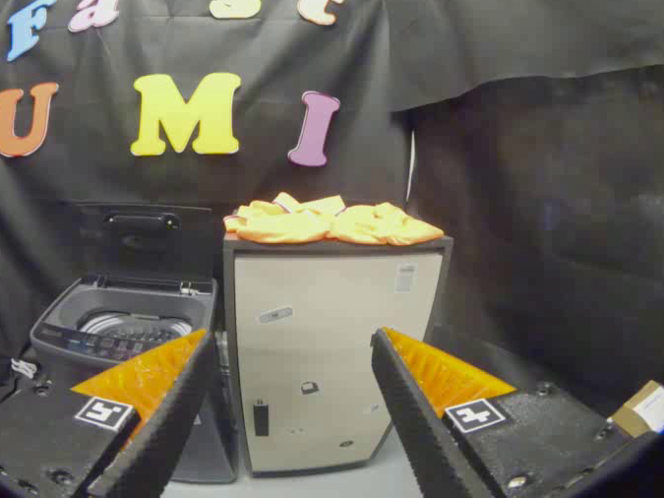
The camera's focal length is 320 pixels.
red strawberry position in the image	Can't see any red strawberry.
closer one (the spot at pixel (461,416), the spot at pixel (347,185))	The spot at pixel (461,416).
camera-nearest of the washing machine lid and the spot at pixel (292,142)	The washing machine lid.
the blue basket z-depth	Blue basket not visible.
